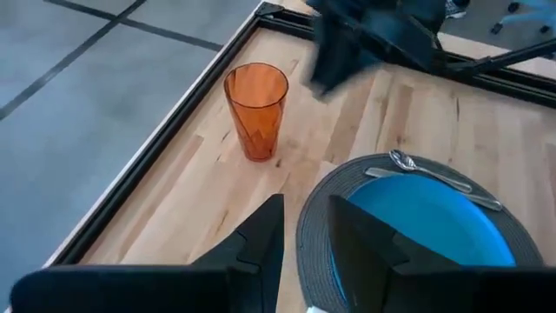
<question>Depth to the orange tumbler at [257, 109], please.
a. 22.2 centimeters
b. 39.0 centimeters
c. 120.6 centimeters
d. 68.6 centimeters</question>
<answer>b</answer>
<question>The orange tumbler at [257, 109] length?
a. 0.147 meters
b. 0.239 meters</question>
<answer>a</answer>
